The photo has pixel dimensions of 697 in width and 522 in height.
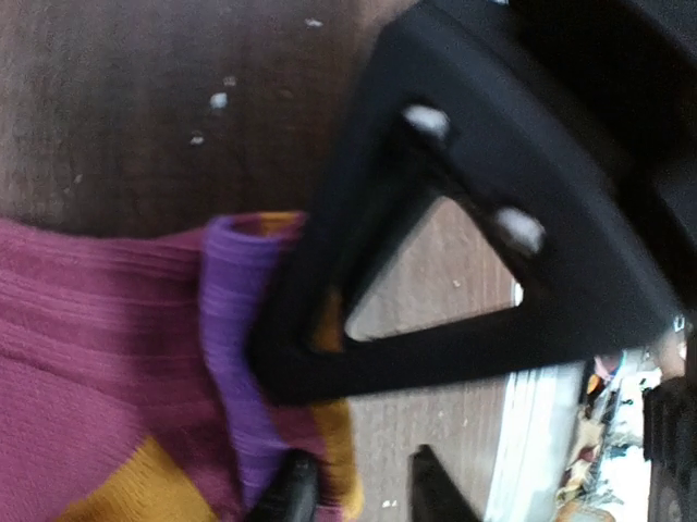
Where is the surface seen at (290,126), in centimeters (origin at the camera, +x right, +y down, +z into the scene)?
(-1.9, -4.0, 9.5)

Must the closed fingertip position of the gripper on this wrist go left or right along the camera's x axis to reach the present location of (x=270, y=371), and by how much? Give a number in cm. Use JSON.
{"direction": "left", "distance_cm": 2.0}

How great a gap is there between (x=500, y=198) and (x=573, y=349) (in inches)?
0.90

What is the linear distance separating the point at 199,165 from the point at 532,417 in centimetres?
32.4

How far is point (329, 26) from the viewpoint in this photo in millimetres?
101

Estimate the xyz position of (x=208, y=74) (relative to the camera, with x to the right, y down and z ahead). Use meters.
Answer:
(-0.037, -0.049, 0.076)

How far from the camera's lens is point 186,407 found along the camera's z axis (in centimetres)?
7.9

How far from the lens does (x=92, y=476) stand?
6.2 cm

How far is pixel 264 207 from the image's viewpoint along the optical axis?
9.3 centimetres

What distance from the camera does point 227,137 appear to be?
83 mm

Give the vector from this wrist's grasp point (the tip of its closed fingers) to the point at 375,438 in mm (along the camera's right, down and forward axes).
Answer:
(6, 12, 41)

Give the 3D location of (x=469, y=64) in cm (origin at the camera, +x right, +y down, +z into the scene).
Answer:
(1.5, -2.9, 4.3)

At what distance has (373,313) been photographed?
4.96 inches

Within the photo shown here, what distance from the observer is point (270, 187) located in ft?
0.31

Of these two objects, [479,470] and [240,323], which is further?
[479,470]

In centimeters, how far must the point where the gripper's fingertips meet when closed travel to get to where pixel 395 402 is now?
5.0

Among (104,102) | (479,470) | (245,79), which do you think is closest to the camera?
(104,102)

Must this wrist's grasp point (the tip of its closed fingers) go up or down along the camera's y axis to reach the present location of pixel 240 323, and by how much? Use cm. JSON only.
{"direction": "up", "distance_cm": 4.2}

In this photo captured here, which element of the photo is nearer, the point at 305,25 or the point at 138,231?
the point at 138,231

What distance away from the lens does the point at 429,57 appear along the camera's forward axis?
0.05 meters

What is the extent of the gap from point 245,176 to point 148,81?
0.04m

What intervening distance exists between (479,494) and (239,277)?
0.26m

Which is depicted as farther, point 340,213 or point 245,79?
point 245,79

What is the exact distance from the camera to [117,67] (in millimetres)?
60

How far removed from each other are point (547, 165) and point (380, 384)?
44 mm

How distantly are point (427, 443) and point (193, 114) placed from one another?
0.544 feet

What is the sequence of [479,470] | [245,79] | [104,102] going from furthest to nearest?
[479,470], [245,79], [104,102]
